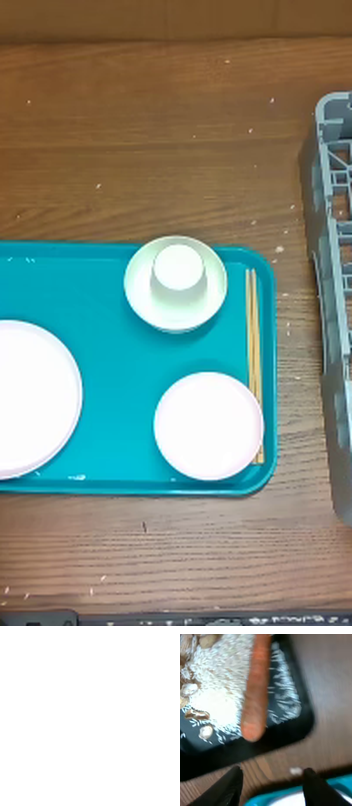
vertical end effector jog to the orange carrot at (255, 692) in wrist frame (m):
up 0.022
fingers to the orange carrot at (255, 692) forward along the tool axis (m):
0.087
